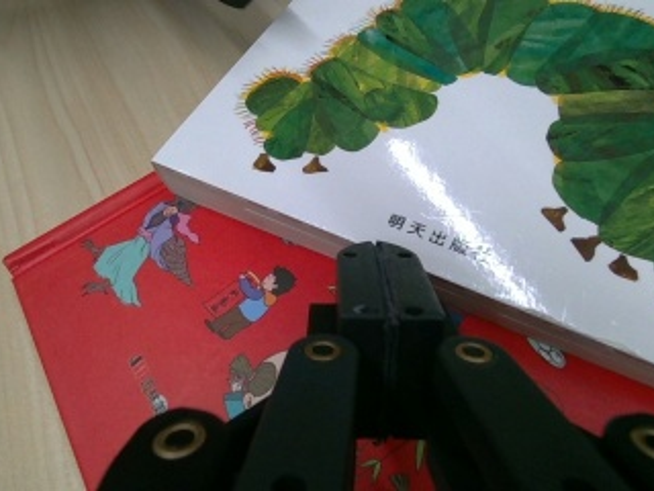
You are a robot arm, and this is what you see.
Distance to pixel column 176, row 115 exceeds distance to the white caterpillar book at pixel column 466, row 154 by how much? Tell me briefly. Something like 5.6 cm.
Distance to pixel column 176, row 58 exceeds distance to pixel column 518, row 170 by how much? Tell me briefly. Something like 7.9 cm.
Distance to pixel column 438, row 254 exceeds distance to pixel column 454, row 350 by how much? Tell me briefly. Something like 3.9 cm.
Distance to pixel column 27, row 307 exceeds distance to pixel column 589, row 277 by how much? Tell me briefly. Something like 2.7 cm.
